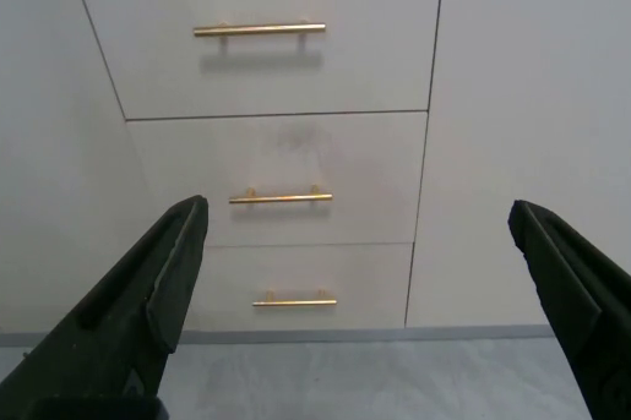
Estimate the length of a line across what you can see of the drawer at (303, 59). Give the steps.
True size ≈ 39.8 cm
Edge pixels: (105, 59), (431, 59)
Size in pixels = 431 − 105 = 326 px
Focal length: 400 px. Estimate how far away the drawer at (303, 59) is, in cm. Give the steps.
Distance from the camera = focal length × true size ÷ size in pixels = 400 × 39.8 ÷ 326 = 48.8 cm
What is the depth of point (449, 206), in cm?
63.3
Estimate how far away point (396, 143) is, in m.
0.563
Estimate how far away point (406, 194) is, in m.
0.616
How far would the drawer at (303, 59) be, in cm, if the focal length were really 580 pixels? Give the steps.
Distance from the camera = focal length × true size ÷ size in pixels = 580 × 39.8 ÷ 326 = 70.8 cm
